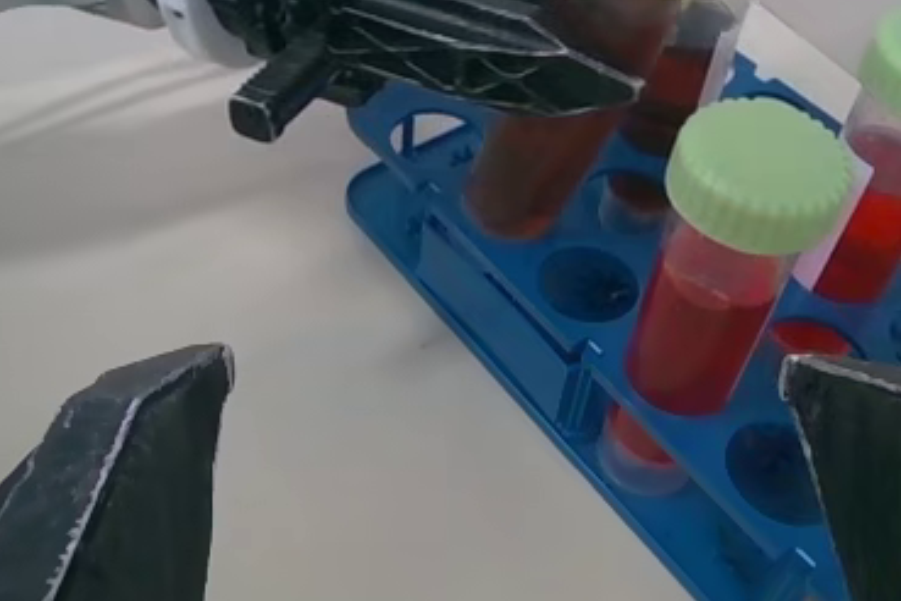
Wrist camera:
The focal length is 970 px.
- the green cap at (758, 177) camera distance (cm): 18.3
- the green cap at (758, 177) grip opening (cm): 3.3
